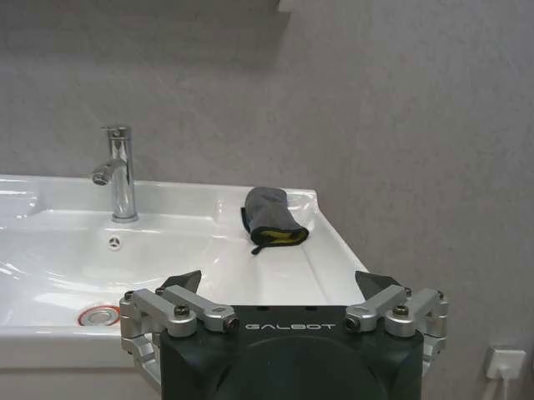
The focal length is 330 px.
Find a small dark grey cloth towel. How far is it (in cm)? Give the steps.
Pixel: (273, 218)
Endpoints: (246, 229), (289, 210)
Size in the image = sqrt((289 - 246)^2 + (229 - 210)^2) = 47 px
Real size ≈ 8.8 cm
Depth = focal length * real size / size in the image = 330 * 8.8 / 47 = 61.8 cm
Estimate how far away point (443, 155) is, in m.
0.732
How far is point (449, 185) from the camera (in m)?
0.752
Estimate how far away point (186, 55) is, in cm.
63.8
